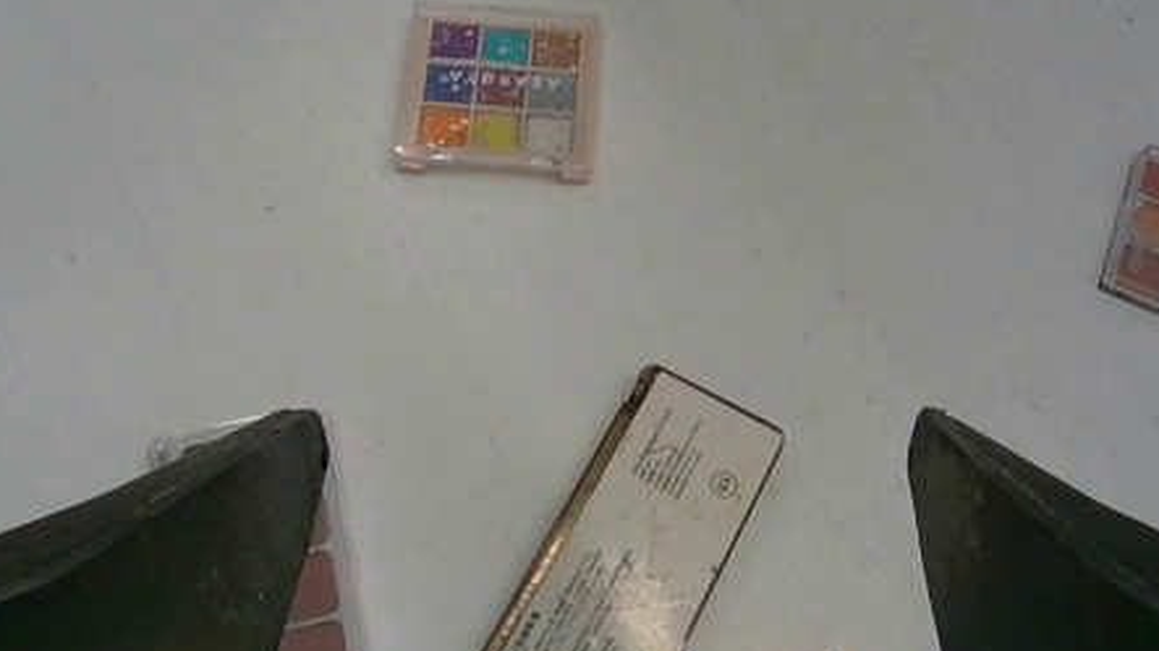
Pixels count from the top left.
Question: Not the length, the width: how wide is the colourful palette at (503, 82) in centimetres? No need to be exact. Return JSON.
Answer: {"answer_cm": 7}

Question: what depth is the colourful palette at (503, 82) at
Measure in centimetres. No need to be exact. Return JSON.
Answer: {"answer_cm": 38}

